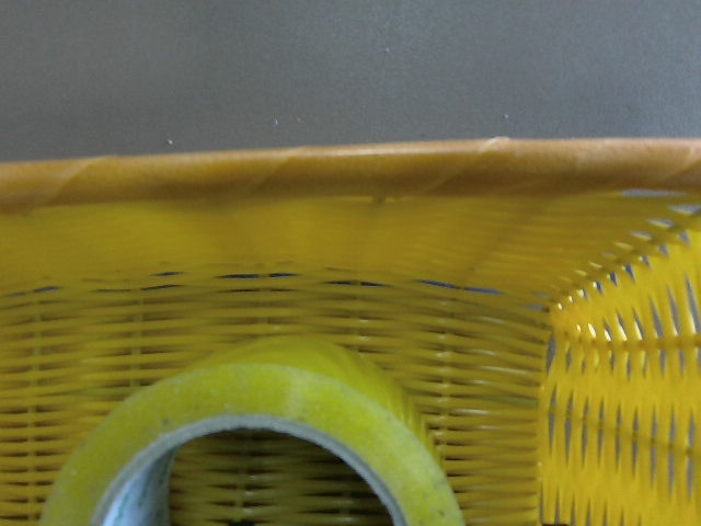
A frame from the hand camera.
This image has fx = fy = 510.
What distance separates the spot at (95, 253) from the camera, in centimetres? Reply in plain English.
14.4 cm or so.
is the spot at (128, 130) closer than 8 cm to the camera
no
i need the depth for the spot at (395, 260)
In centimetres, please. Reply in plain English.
That's 15.4 cm.
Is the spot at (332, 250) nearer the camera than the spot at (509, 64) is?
yes
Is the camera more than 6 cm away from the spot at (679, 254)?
yes
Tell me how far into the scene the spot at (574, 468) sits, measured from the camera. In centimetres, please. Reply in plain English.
Approximately 15.6 cm.
